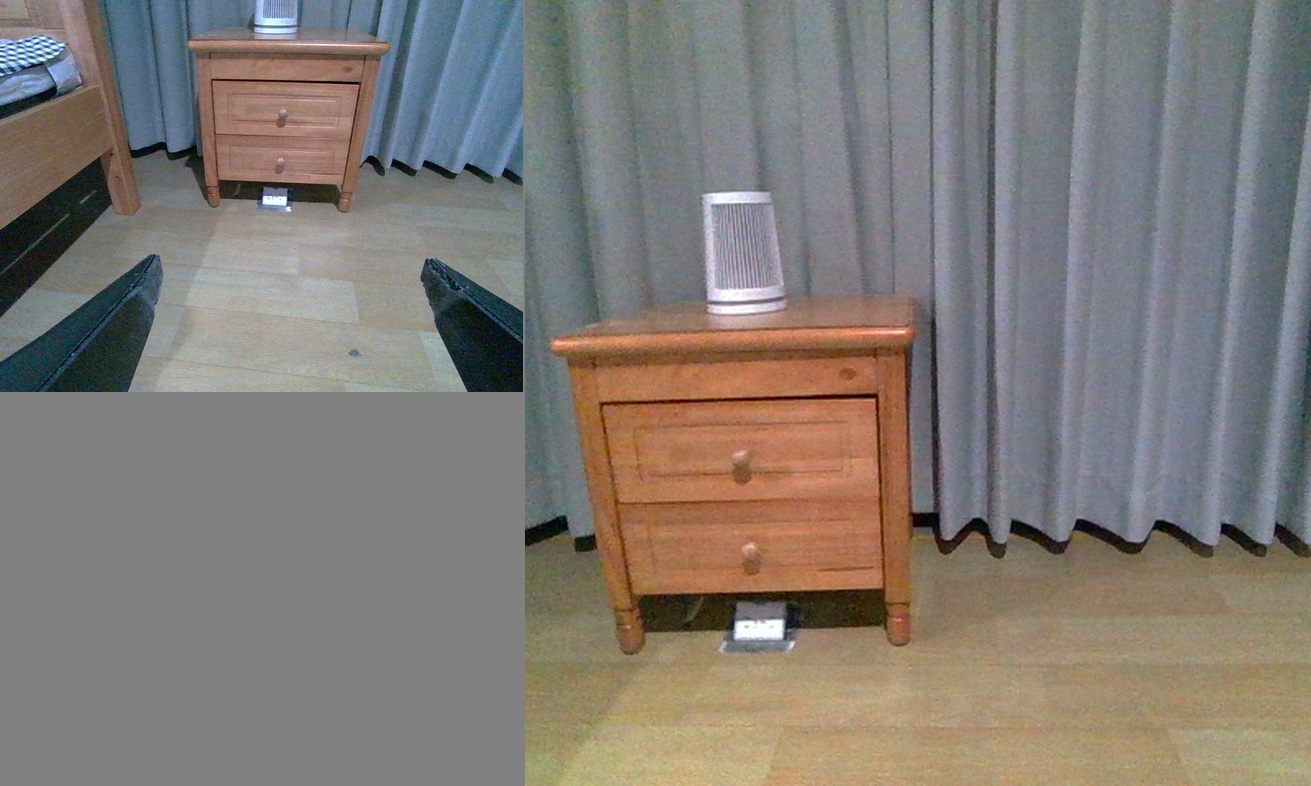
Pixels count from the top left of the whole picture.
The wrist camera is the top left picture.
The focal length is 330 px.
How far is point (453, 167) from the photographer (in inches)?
46.30

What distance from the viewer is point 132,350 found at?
8.4 centimetres

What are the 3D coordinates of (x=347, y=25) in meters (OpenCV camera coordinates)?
(0.262, -0.533, 0.981)

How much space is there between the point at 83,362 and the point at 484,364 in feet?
0.296

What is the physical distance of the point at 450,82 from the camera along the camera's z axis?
1049 mm

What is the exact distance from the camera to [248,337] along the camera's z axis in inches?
25.59

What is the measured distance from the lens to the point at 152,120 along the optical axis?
4.065ft

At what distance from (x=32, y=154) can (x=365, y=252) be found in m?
0.792

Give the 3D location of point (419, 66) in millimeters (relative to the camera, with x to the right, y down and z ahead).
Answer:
(504, -427, 1035)

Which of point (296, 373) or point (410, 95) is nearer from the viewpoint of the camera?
point (296, 373)

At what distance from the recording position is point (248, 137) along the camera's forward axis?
899 millimetres

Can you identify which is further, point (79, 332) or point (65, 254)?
point (65, 254)

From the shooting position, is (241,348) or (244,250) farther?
(244,250)

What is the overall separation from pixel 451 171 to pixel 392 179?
21.4 cm

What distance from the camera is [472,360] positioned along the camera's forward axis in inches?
3.19

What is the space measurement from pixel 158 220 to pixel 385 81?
866 mm

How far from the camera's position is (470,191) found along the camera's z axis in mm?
1156

